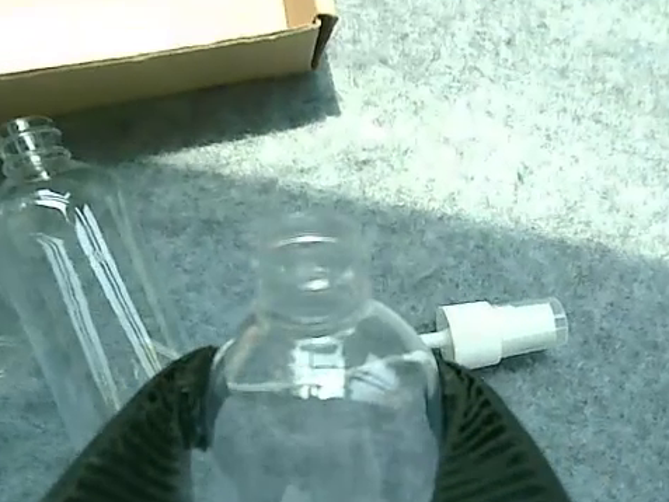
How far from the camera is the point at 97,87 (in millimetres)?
201

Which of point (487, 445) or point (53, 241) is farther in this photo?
point (53, 241)

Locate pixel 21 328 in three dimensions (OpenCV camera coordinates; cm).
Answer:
(-10.3, 2.6, 21.0)

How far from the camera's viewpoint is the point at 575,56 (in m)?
0.245

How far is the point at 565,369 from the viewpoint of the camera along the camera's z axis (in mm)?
231

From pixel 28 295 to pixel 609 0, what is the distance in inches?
9.50

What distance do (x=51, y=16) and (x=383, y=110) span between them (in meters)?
0.120

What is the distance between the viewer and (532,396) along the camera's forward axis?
0.751 feet

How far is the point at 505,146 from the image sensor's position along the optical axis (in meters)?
0.237

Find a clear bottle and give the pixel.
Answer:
(320,401)

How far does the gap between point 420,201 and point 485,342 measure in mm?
57

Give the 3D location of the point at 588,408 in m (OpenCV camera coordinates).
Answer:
(0.093, 0.058, 0.231)

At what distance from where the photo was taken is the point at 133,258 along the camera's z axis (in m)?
0.216

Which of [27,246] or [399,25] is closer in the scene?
[27,246]

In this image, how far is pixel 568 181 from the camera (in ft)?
0.784

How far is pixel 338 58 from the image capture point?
23.3 centimetres

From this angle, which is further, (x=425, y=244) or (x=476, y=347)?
(x=425, y=244)

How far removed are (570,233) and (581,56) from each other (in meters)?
0.070
